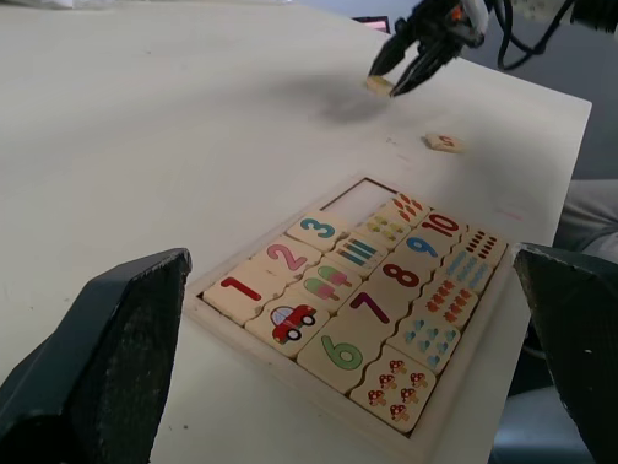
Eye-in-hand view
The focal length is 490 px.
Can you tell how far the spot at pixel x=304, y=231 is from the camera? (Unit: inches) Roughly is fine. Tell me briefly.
12 inches.
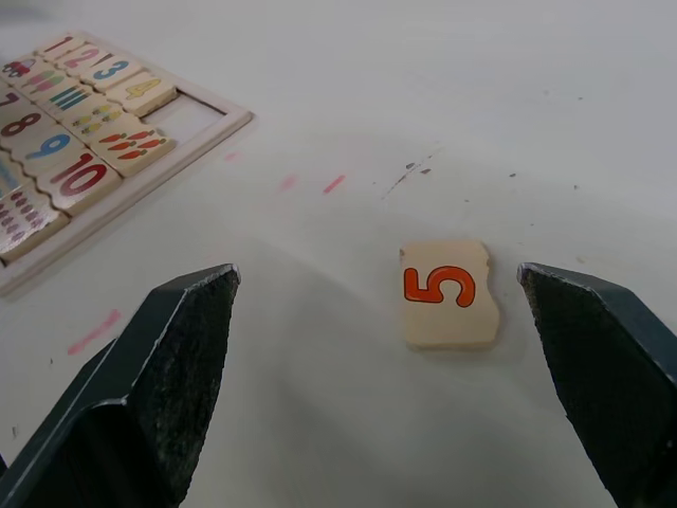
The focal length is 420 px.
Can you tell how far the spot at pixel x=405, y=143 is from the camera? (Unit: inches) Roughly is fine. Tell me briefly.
7 inches.
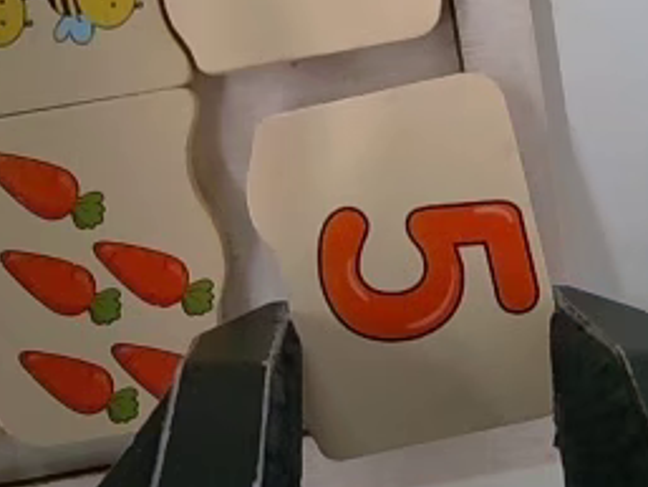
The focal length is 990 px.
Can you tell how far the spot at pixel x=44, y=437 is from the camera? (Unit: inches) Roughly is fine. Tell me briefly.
4 inches.
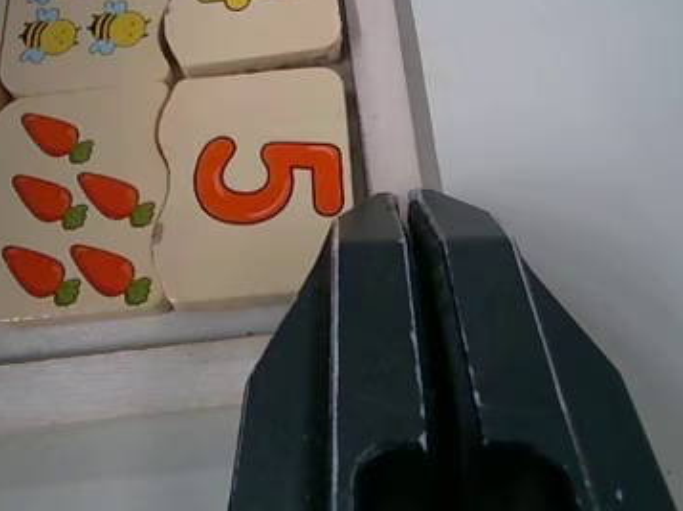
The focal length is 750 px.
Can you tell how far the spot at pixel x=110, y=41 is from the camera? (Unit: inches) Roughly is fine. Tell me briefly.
5 inches.
